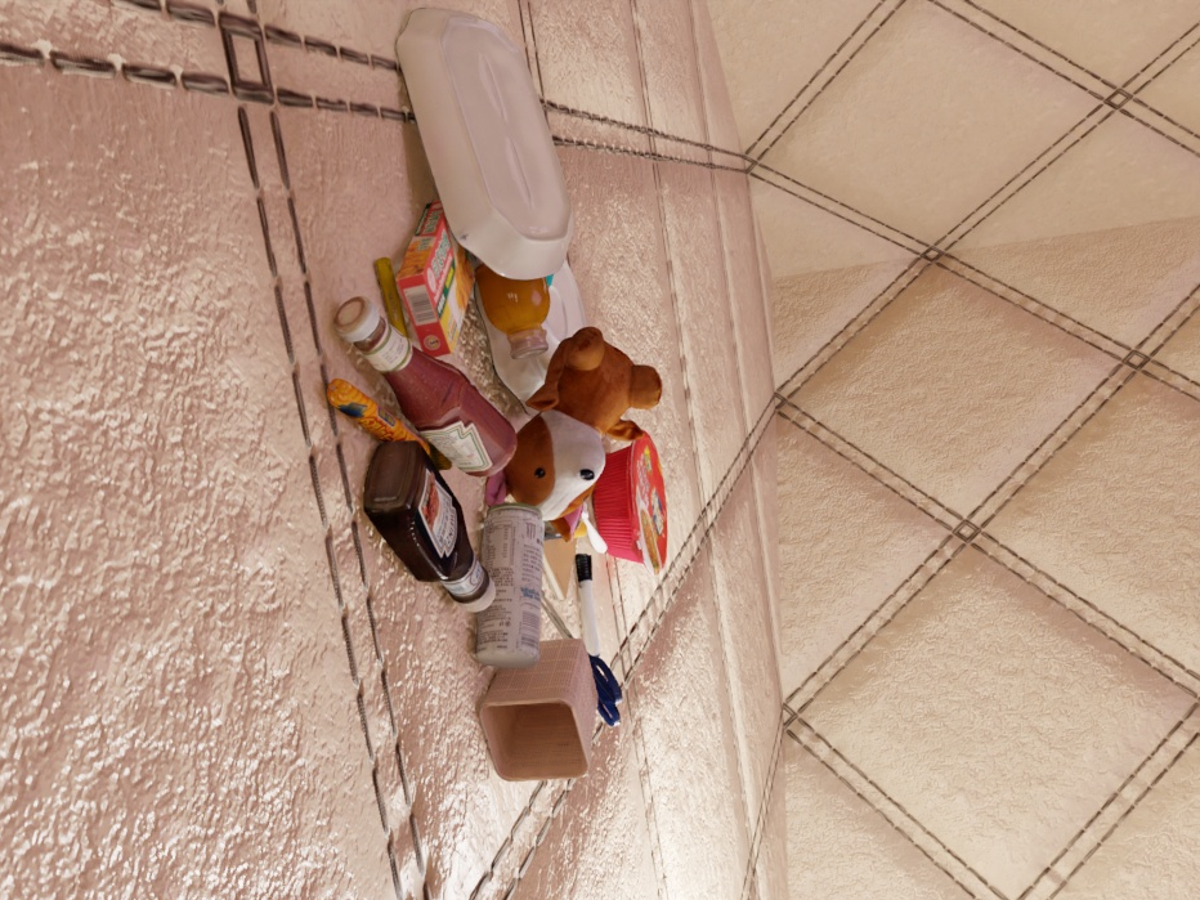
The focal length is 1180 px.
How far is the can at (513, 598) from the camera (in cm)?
109.4
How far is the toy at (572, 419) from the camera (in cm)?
115.3
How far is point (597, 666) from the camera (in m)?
1.196
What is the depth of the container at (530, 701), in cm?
111.1
